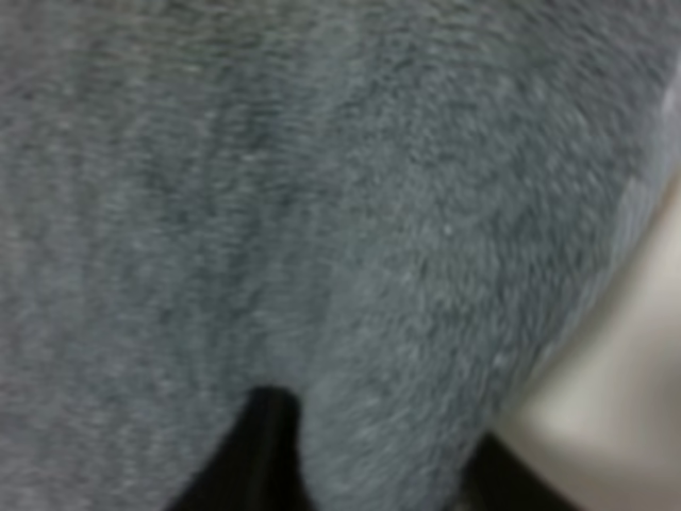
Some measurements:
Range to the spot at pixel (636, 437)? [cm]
10.6
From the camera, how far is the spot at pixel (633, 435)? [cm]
10.6
